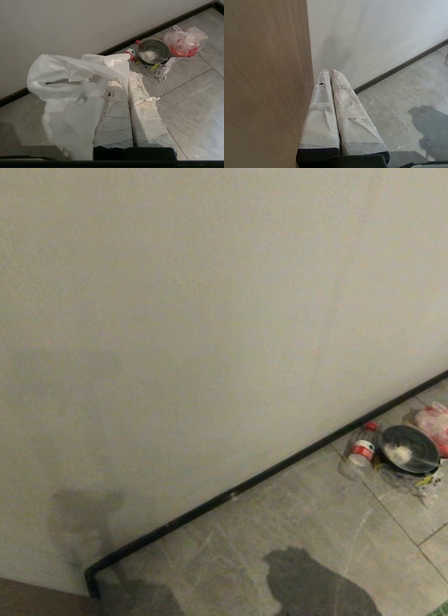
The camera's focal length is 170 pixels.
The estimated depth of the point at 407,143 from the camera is 725 millimetres.
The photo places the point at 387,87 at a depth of 850 millimetres.
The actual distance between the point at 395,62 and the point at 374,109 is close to 239 millimetres.
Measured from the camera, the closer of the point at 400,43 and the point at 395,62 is the point at 400,43.
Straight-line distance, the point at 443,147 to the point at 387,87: 324 millimetres.
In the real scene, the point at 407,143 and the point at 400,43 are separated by 402 millimetres, point to point.
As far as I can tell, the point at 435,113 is 802 millimetres from the camera.
